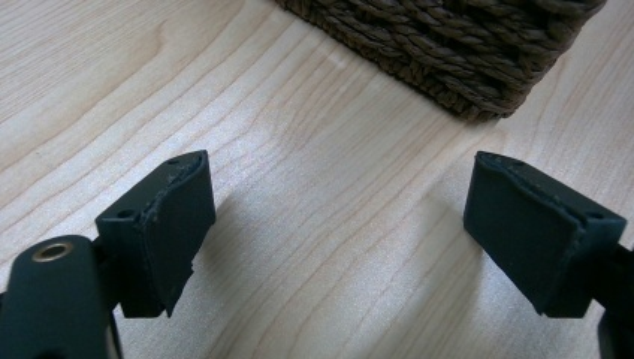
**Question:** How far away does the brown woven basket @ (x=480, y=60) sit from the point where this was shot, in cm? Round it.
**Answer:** 10 cm

